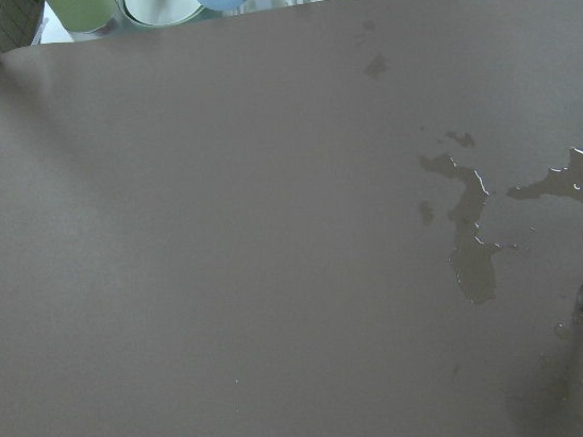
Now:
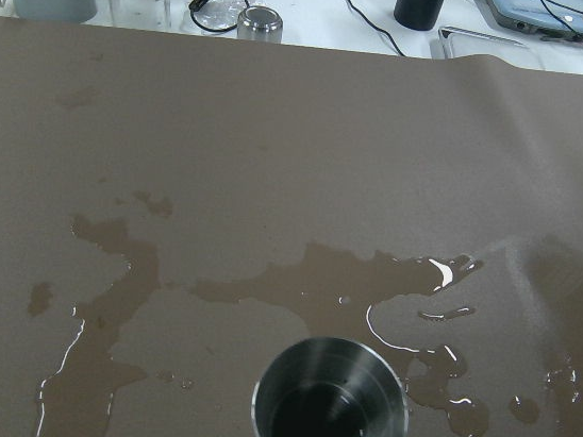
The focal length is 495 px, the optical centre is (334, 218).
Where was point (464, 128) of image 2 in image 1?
out of view
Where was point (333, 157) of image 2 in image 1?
[568, 76]
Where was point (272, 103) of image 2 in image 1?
[509, 36]
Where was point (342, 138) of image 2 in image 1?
[570, 57]
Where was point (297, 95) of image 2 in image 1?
[524, 23]
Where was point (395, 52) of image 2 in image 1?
out of view
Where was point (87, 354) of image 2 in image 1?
[466, 240]
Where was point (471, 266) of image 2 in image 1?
out of view
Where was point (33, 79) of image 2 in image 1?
[341, 57]
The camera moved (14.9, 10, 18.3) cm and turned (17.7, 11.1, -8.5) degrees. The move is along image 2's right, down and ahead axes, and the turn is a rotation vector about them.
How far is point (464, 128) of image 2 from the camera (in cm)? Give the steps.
Same point in image 1: out of view, so can't triangulate
Estimated depth ≈ 45.8 cm
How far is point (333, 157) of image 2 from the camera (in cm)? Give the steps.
Same point in image 1: (568, 76)
Lens distortion: small
With the camera's turn undone = (568, 76) rotated by (-17.7, -11.1, 8.5) degrees = (460, 262)
Disparity in x = 460 − 333 = 127 px
Pixels from centre = 460 − 334 = 126 px
Depth = (focal length × move right − pixels from centre × move ahead) / disparity = (495 × 14.9 − 126 × 18.3) / 127 = (7375.5 − 2305.8) / 127 = 5069.7 / 127 = 39.9 cm
